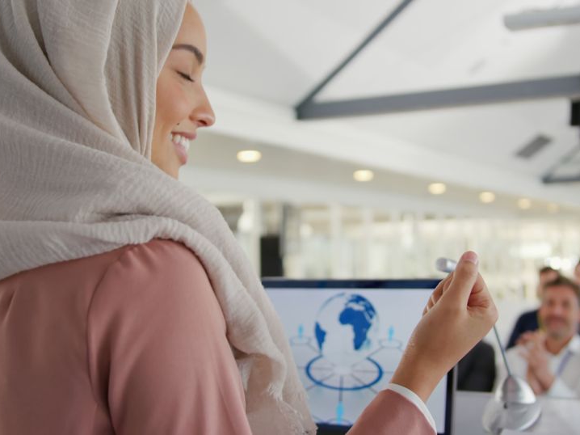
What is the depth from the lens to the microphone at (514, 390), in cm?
126.1
